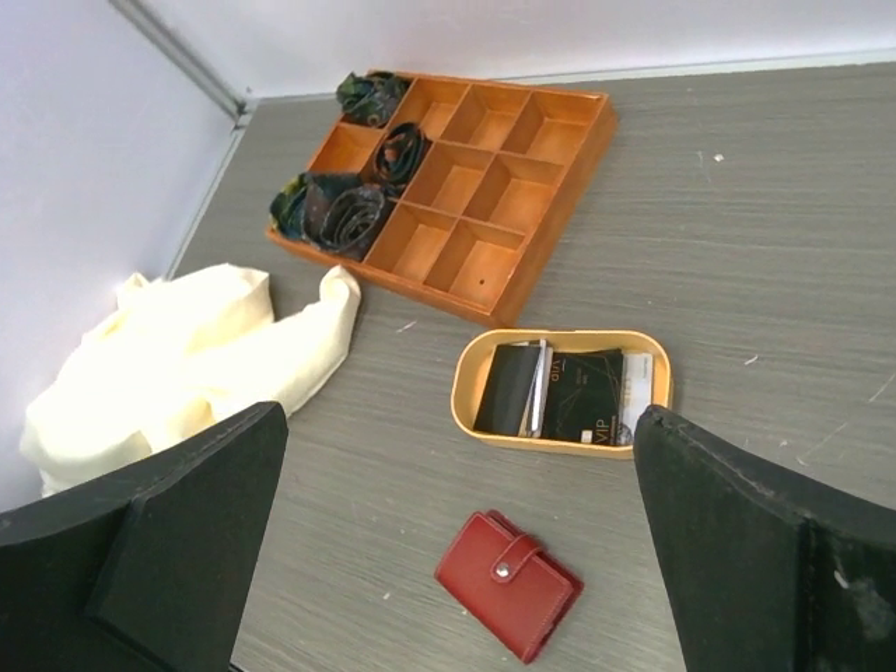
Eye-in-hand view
[request] How much reach is still needed along the approach axis to get level with the white credit card at pixel (637, 360) (inches)? Answer in a sentence.
[reply] Along where the gripper points, the separation between its tips and the white credit card at pixel (637, 360) is 9.5 inches.
[request] left shift needed to align gripper with the card holder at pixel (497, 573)?
[reply] no
[request] how far left-right is the white credit card at pixel (637, 360) relative to the hand
(Unit: inches) Answer in a sentence.
[reply] For the fingers to line up with the white credit card at pixel (637, 360), the hand should shift 5.9 inches right.
[request] Forward gap along the approach axis between gripper tips and the card holder (inches)? Answer in a sentence.
[reply] Measured along the approach axis, the fingertips are short of the card holder by 3.5 inches.
